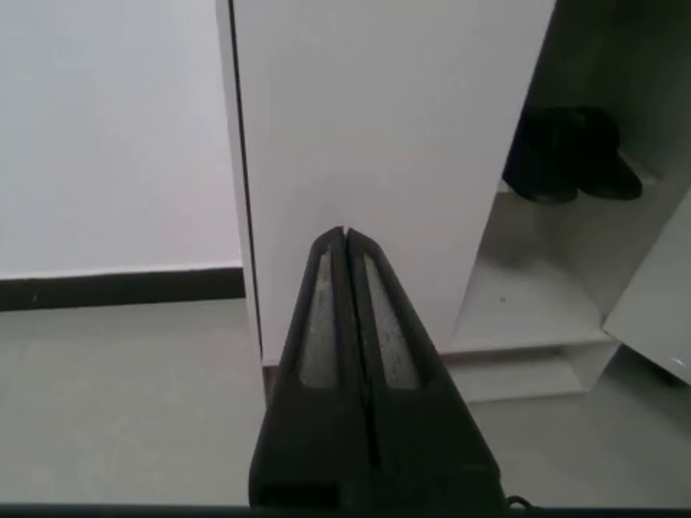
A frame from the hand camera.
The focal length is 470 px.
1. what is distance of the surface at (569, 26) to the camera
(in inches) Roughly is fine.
Approximately 27 in.
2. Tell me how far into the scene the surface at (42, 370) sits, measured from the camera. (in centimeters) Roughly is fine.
Approximately 76 cm.
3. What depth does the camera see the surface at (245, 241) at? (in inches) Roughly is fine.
Approximately 18 in.
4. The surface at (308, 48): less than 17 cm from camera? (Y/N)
N.
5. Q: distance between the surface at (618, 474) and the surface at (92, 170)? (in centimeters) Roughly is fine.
Approximately 92 cm.
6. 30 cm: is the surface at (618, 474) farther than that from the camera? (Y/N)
Y.
